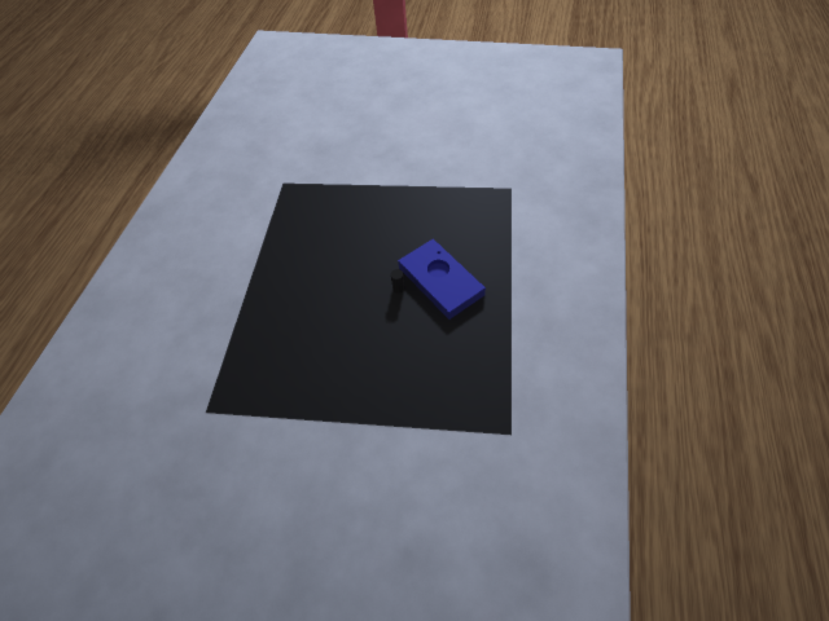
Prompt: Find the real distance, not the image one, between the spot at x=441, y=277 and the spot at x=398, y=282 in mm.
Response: 51

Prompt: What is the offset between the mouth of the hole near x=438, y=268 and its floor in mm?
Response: 7

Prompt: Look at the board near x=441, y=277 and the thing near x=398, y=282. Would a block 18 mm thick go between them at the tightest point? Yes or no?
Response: no

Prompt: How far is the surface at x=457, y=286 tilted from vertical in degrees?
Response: 90

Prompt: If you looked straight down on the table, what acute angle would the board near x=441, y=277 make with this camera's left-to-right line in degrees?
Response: 53

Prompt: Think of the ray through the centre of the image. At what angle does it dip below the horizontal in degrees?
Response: 56

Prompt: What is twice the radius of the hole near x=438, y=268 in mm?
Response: 27

